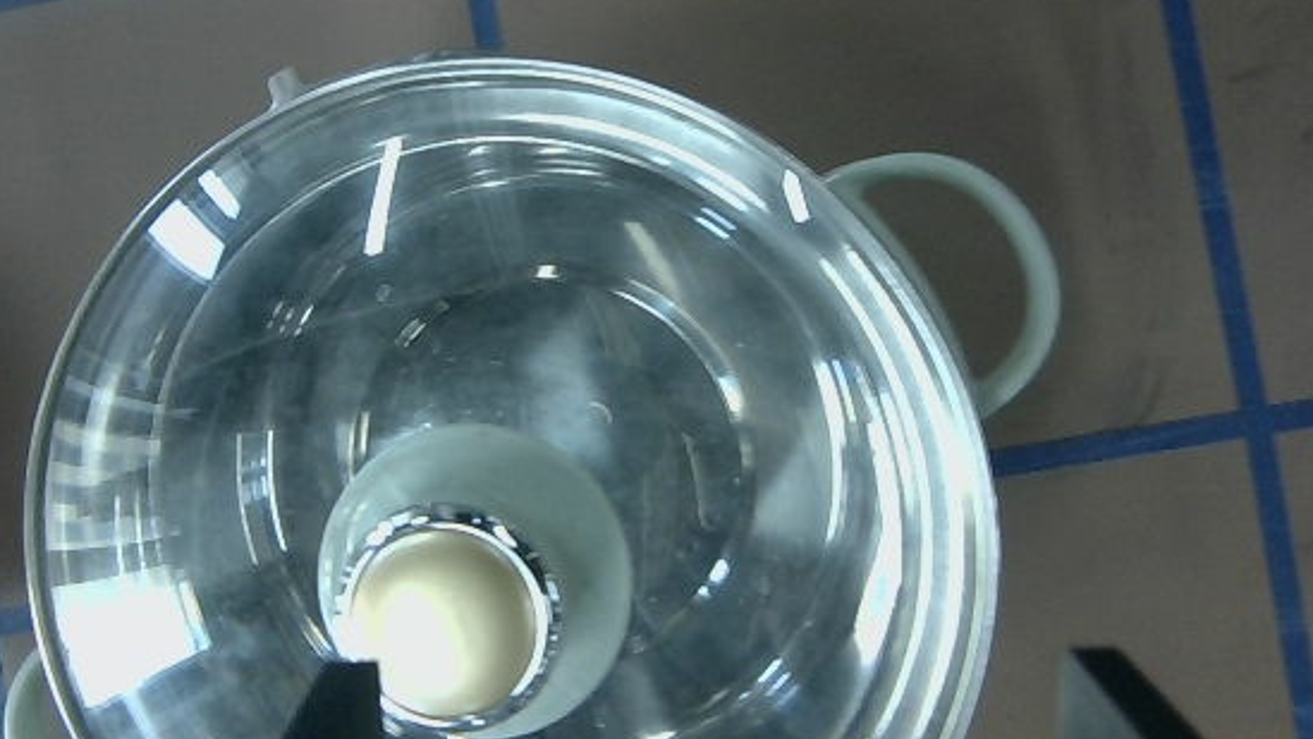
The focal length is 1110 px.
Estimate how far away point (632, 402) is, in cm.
34.3
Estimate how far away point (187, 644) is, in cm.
31.3
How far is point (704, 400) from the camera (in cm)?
33.3
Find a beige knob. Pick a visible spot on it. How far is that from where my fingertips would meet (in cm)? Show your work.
Where the fingertips would meet: at (713, 678), depth ≈ 16.0 cm
Beige knob: at (446, 611), depth ≈ 22.5 cm
Ahead = object depth - fingertip depth = 22.5 - 16.0 = 6.5 cm
Right of the fingertips ≈ -5.0 cm
Down from the fingertips ≈ 1.1 cm
Straight-line distance = √(ahead² + right² + down²) = √(6.5² + (-5.0)² + 1.1²) = 8.3 cm
